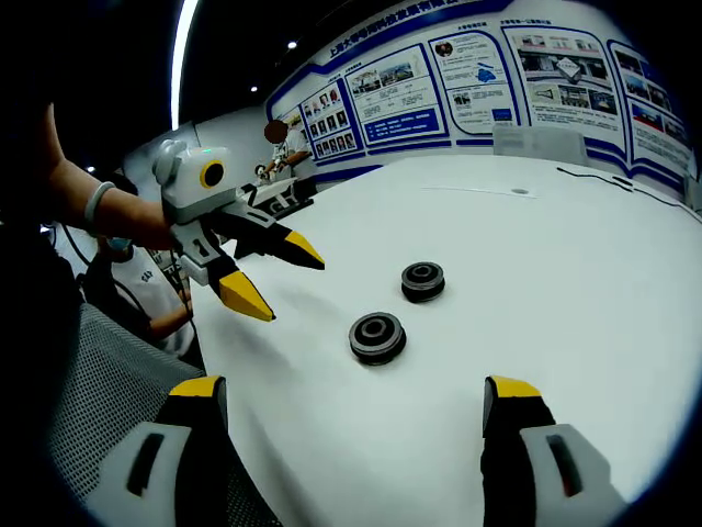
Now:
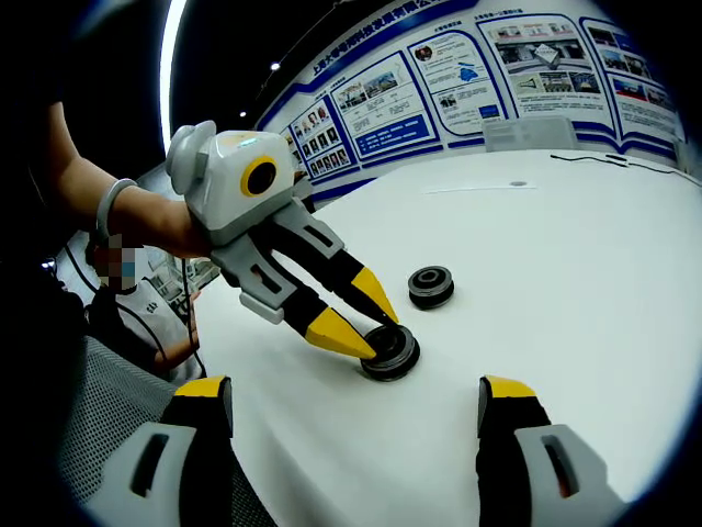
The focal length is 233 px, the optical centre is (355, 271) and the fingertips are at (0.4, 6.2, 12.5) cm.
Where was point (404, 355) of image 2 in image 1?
[392, 342]
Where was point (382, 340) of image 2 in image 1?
[371, 327]
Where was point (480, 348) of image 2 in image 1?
[471, 342]
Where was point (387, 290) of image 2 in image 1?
[381, 279]
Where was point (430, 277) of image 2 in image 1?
[423, 272]
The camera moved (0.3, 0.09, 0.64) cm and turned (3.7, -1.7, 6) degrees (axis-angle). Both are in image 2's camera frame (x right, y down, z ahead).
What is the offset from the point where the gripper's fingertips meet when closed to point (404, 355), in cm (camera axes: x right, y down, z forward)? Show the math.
Same point in image 1: (392, 342)
Lens distortion: small
With the camera's turn undone = (392, 342) rotated by (-3.7, 1.7, -6) degrees = (408, 354)
Disparity in x = 408 - 404 = 4 px, too small to triangulate
Depth ≈ 14.4 cm
Right of the camera ≈ 3.3 cm
Down from the camera ≈ 5.5 cm
From the fingertips = (right, down, depth) - fingertips = (3.3, 5.5, 14.4) - (0.4, 6.2, 12.5) = (2.9, -0.7, 1.9) cm
If I closed now, would that point be between the fingertips? no
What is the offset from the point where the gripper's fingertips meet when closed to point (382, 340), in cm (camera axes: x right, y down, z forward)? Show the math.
Same point in image 1: (371, 327)
Lens distortion: small
With the camera's turn undone = (371, 327) rotated by (-3.7, 1.7, -6) degrees = (385, 341)
Disparity in x = 385 - 382 = 3 px, too small to triangulate
Depth ≈ 15.9 cm
Right of the camera ≈ 1.9 cm
Down from the camera ≈ 4.9 cm
From the fingertips = (right, down, depth) - fingertips = (1.9, 4.9, 15.9) - (0.4, 6.2, 12.5) = (1.5, -1.3, 3.4) cm
If I closed now, would that point be between the fingertips? no
